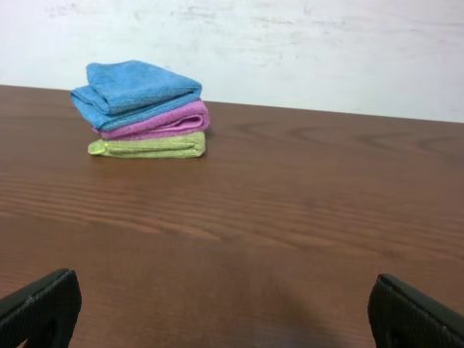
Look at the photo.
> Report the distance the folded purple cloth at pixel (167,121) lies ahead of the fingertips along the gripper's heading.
In the gripper's forward direction, the gap from the tips to the folded purple cloth at pixel (167,121) measures 13.8 inches.
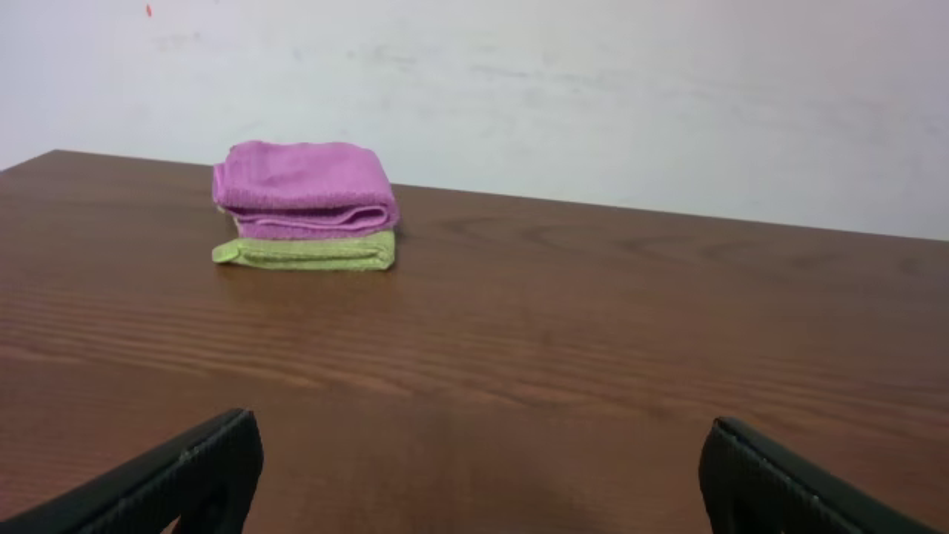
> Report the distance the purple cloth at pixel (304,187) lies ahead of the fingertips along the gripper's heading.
In the gripper's forward direction, the gap from the tips to the purple cloth at pixel (304,187) measures 13.8 inches.
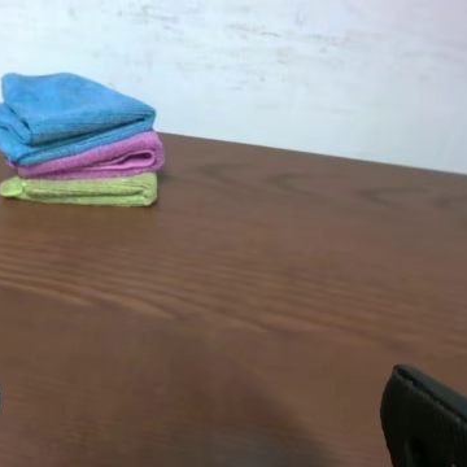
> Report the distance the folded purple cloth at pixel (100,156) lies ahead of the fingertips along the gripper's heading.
In the gripper's forward direction, the gap from the tips to the folded purple cloth at pixel (100,156) measures 13.6 inches.
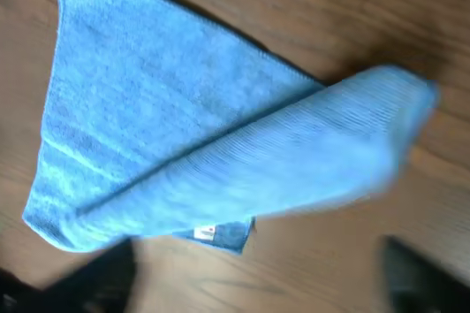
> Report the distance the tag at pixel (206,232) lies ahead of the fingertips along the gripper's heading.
In the gripper's forward direction, the gap from the tips to the tag at pixel (206,232) measures 5.9 inches.
